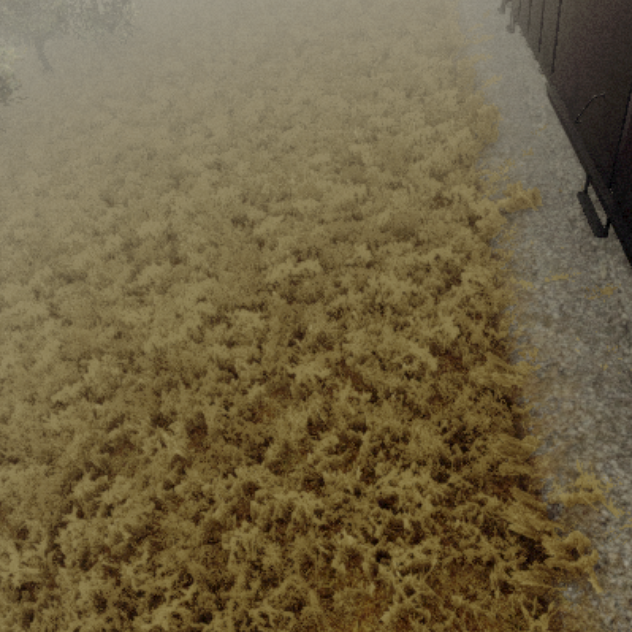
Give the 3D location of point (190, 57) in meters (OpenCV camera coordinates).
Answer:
(-5.43, -11.20, 20.97)

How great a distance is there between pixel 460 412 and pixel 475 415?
38 centimetres

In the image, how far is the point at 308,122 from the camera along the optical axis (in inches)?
564

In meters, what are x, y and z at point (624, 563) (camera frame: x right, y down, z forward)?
(3.02, 2.40, 5.30)

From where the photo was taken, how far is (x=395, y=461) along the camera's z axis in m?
7.01

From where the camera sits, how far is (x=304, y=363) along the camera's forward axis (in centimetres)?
791

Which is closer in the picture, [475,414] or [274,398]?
[475,414]

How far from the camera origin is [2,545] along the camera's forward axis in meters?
6.69

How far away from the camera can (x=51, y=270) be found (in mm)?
11363

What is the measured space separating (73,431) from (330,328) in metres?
4.43

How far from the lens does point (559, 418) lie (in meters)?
6.53

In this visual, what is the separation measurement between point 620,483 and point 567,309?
105 inches

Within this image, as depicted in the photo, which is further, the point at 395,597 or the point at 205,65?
the point at 205,65

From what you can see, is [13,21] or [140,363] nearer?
[140,363]

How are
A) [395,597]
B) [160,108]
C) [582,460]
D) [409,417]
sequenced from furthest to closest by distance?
[160,108]
[409,417]
[582,460]
[395,597]

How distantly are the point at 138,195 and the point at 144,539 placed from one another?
30.7ft

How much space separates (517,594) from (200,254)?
816cm

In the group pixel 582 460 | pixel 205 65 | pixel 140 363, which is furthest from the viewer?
pixel 205 65

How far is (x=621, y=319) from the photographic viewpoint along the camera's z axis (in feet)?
23.7

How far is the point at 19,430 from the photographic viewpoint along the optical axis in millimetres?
7929

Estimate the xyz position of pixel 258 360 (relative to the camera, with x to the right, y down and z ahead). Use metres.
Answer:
(-0.96, 0.71, 8.48)

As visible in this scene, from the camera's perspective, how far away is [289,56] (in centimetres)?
1906

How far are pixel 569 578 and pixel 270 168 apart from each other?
10.3 meters
